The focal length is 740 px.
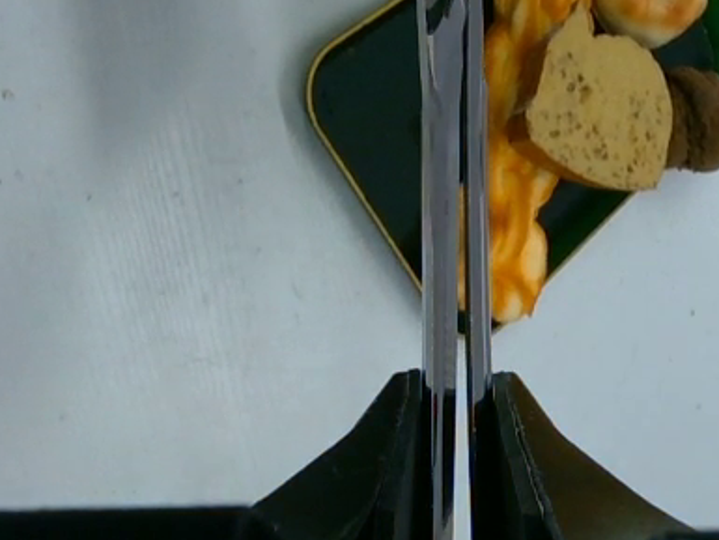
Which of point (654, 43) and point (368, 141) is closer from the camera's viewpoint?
point (368, 141)

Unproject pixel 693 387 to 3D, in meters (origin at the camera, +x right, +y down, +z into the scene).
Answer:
(0.255, 0.091, 0.535)

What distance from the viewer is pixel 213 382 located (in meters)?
0.37

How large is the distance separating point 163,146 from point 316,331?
11.8cm

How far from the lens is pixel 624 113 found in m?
0.39

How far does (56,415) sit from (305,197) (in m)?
0.15

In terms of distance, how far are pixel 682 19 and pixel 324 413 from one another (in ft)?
1.04

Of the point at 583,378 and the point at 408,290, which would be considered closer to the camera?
the point at 408,290

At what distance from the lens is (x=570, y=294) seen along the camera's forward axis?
46.6 cm

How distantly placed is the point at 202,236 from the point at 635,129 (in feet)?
0.79

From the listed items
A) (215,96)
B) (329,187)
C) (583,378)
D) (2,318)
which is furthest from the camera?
(583,378)

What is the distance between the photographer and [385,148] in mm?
391

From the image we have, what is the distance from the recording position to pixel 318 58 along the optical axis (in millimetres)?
350

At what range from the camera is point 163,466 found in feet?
1.18

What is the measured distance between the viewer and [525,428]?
0.343ft

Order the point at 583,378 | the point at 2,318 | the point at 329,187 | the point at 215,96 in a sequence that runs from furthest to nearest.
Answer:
the point at 583,378
the point at 329,187
the point at 215,96
the point at 2,318

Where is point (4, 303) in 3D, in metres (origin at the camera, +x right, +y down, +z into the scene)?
(-0.144, 0.014, 0.323)

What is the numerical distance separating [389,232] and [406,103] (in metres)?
0.07

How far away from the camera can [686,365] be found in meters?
0.53

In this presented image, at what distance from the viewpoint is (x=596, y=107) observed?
1.256ft

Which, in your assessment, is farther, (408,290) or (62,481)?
(408,290)

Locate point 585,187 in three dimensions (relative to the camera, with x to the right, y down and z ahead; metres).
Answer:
(0.143, -0.052, 0.453)

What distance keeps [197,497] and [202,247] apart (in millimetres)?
121
